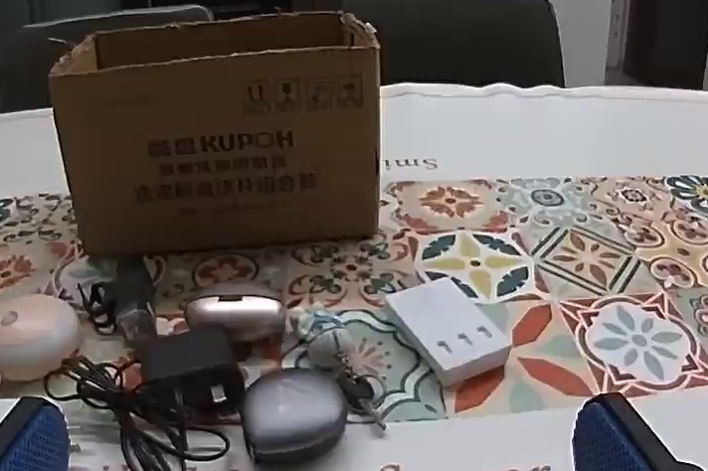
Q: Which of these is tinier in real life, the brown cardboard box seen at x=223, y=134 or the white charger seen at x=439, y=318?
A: The white charger.
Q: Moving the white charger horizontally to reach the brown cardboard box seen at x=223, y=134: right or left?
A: Left.
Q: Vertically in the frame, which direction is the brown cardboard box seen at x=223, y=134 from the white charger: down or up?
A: Up.
